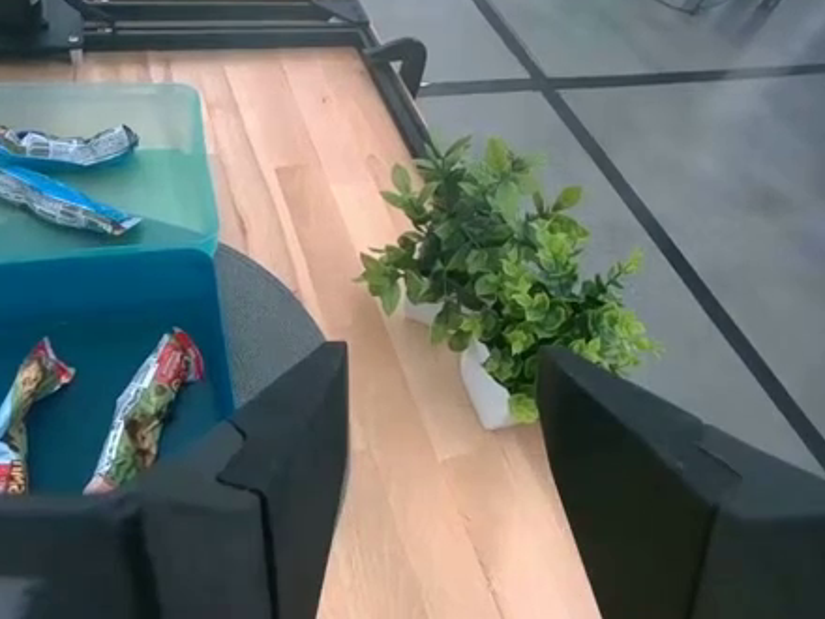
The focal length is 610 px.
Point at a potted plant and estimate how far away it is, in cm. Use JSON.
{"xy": [505, 291], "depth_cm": 40.0}
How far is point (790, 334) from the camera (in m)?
1.84
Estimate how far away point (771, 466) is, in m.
0.06
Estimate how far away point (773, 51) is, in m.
3.02
